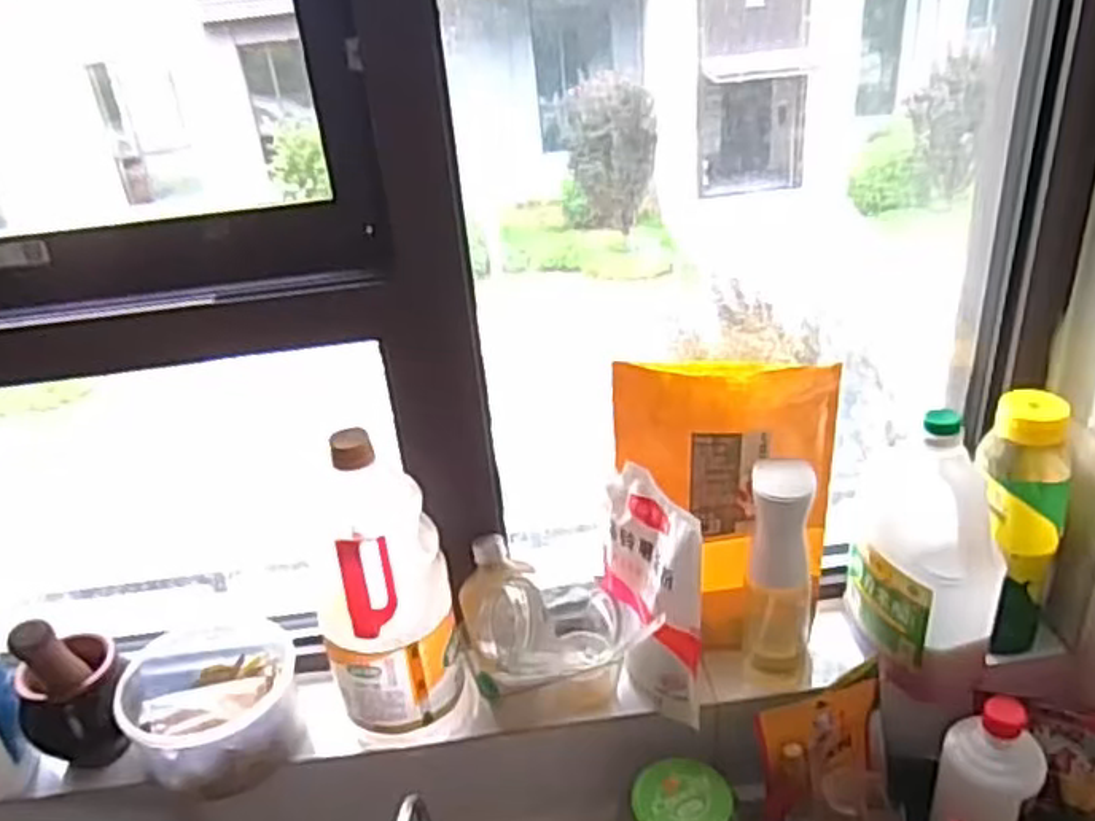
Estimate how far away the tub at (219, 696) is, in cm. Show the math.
Edges: (113, 706), (297, 706)
Real size ≈ 16.2 cm
Size in pixels = 297 - 113 = 184 px
Focal length ≈ 950 px
Distance = focal length × real size / size in pixels = 950 × 16.2 / 184 = 83.6 cm
